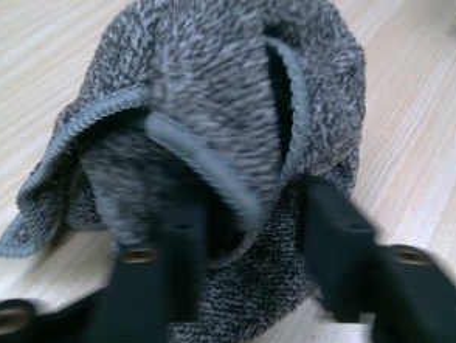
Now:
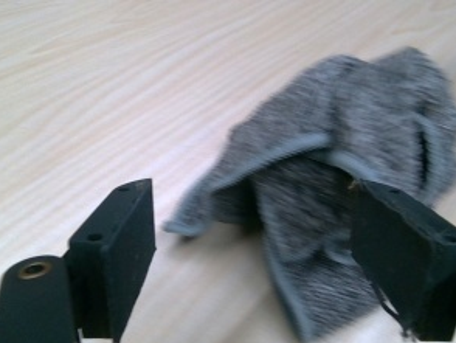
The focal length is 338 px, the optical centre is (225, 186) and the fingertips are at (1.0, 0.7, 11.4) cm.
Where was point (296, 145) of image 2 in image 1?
[94, 111]
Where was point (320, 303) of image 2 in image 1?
[189, 327]
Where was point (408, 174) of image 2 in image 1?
[264, 134]
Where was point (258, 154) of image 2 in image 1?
[58, 133]
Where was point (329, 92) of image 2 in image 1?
[148, 26]
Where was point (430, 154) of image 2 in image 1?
[293, 97]
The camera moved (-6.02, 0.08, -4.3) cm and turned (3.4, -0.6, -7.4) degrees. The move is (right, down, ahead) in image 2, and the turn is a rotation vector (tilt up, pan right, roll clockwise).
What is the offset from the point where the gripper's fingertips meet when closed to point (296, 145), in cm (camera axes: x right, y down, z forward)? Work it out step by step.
In image 1: (94, 111)
Lens distortion: small
Without the rotation = (94, 111) rotated by (-3.4, 0.6, 7.4) degrees = (109, 116)
Disparity in x = 109 - 296 = -187 px
Pixels from centre = 109 - 225 = -116 px
Depth = (focal length · move right - pixels from centre · move ahead) / disparity = (338 · (-6.02) - (-116) · (-4.3)) / (-187) = (-2034.76 - 498.8) / (-187) = -2533.56 / (-187) = 13.5 cm
Right of the camera = (x - centre x) · depth / focal length = (296 - 225) · 13.5 / 338 = 2.8 cm
Down from the camera = (y - centre y) · depth / focal length = (145 - 186) · 13.5 / 338 = -1.6 cm
Offset = (right, down, depth) - fingertips = (2.8, -1.6, 13.5) - (1.0, 0.7, 11.4) = (1.8, -2.3, 2.1) cm
Between the fingers? no
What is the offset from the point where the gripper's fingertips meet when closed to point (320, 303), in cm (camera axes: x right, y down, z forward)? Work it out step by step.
In image 1: (189, 327)
Lens distortion: small
Without the rotation = (189, 327) rotated by (-3.4, 0.6, 7.4) degrees = (172, 345)
Disparity in x = 172 - 320 = -148 px
Pixels from centre = 172 - 225 = -53 px
Depth = (focal length · move right - pixels from centre · move ahead) / disparity = (338 · (-6.02) - (-53) · (-4.3)) / (-148) = (-2034.76 - 227.9) / (-148) = -2262.66 / (-148) = 15.3 cm
Right of the camera = (x - centre x) · depth / focal length = (320 - 225) · 15.3 / 338 = 4.3 cm
Down from the camera = (y - centre y) · depth / focal length = (303 - 186) · 15.3 / 338 = 5.3 cm
Offset = (right, down, depth) - fingertips = (4.3, 5.3, 15.3) - (1.0, 0.7, 11.4) = (3.3, 4.6, 3.9) cm
Between the fingers? no
